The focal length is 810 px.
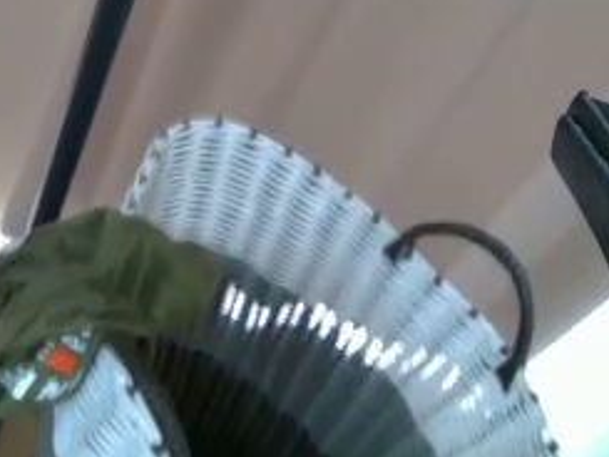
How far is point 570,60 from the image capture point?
86.9 cm

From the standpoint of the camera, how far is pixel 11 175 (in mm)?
991

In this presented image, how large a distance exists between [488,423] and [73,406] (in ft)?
1.104

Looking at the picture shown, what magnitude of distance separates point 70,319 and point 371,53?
1.607ft

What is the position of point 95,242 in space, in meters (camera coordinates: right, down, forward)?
(-0.128, 0.009, 0.487)

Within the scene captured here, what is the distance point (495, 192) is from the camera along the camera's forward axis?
1.011m

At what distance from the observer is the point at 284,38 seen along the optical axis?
83.7 cm

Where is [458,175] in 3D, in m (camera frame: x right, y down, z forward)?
(0.179, -0.065, 0.989)

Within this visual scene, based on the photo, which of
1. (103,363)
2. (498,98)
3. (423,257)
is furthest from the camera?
(498,98)

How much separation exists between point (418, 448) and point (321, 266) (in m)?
0.178

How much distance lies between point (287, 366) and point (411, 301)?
173 millimetres

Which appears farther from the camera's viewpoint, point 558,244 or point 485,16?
point 558,244

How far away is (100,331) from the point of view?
486 millimetres

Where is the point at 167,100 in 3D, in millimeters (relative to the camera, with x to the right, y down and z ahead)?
(-154, -142, 884)

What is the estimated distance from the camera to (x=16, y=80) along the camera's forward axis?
34.41 inches

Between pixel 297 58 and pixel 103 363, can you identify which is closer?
pixel 103 363

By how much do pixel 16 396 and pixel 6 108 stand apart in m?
0.516

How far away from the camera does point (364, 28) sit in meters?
0.831

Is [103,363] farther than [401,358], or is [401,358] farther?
[401,358]

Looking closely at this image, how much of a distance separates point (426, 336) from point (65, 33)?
47.8cm

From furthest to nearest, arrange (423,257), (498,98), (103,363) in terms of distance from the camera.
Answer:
(498,98) → (423,257) → (103,363)

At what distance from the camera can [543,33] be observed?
843 millimetres

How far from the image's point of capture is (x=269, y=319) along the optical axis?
0.813 metres
